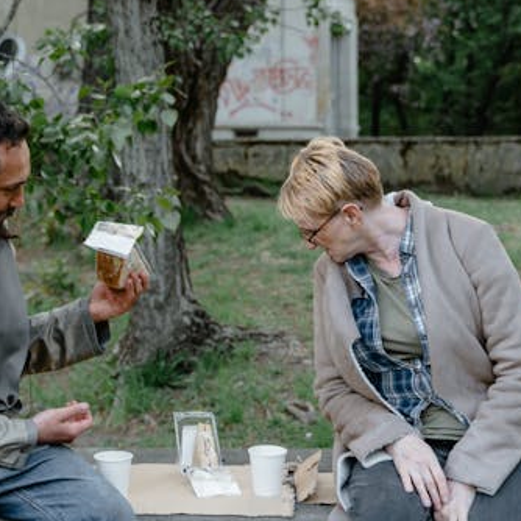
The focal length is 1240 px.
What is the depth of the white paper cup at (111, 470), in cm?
359.6
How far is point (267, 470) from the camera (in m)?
3.634
